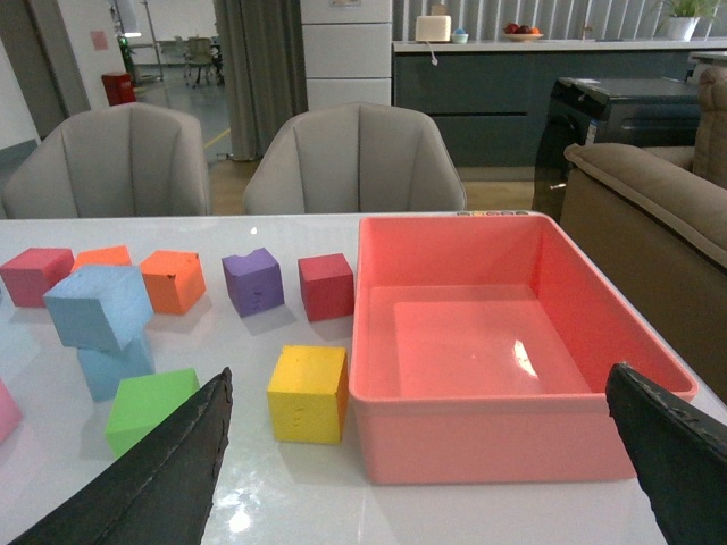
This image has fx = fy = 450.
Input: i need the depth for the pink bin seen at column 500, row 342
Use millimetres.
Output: I'd say 519 mm.
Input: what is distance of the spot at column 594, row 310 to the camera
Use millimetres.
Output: Around 449 mm.
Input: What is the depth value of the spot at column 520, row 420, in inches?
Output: Estimated at 12.5 in.
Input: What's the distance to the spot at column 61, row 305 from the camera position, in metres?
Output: I'd estimate 0.393 m.
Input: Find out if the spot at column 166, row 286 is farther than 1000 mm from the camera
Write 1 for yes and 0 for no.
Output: 0
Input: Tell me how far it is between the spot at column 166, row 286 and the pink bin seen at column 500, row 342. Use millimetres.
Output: Roughly 409 mm.
